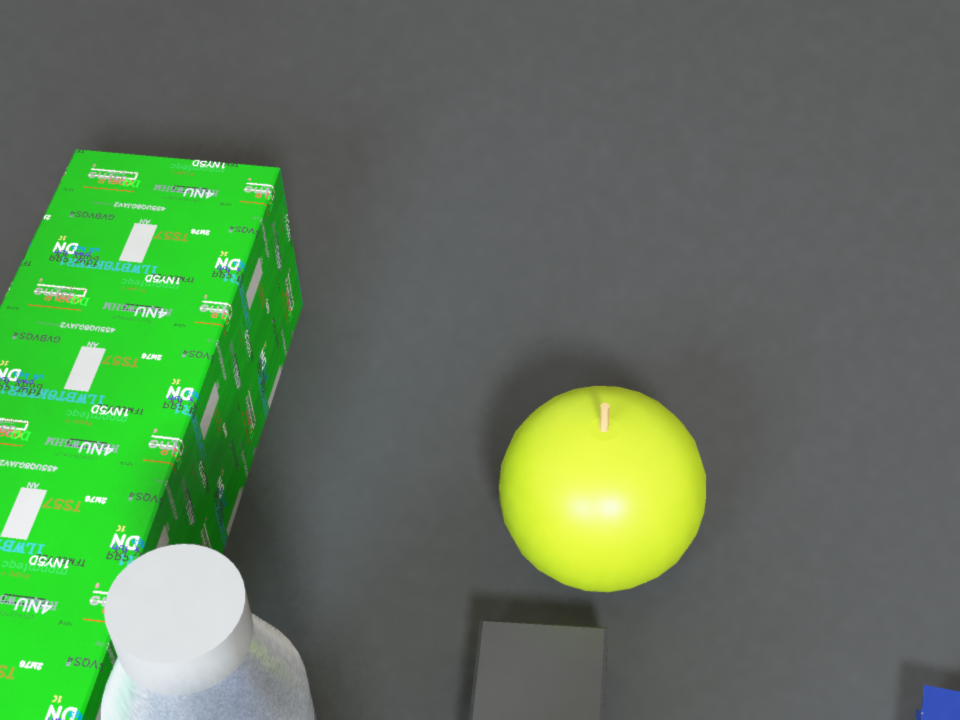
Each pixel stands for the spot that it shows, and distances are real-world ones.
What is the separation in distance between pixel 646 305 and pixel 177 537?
196mm

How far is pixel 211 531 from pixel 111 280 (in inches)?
3.25

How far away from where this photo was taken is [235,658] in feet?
1.186

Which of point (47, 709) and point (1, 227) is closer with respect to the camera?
point (47, 709)

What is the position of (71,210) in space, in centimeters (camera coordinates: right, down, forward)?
(-13.0, -4.8, 53.8)

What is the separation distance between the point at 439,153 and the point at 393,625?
8.32 inches

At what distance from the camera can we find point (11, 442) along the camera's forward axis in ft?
1.563

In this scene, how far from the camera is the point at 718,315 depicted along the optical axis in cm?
58.9

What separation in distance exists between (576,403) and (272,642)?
0.469ft

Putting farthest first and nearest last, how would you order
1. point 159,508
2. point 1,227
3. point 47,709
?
point 1,227 → point 159,508 → point 47,709

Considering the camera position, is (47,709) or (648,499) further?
(648,499)

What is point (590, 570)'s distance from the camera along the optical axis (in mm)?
485

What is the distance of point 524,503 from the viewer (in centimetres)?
48.7

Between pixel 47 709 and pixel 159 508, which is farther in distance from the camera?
pixel 159 508

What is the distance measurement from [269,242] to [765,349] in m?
0.172

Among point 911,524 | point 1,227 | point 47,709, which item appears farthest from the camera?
point 1,227

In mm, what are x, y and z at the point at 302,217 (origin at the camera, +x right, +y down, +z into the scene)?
(-66, -53, 628)

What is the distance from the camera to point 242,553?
53.0 centimetres

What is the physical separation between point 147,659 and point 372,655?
159mm

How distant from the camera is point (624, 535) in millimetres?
478

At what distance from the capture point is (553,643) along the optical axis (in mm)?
482

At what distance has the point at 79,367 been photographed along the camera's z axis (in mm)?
494

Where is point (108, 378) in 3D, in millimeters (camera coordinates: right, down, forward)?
(-108, 5, 491)
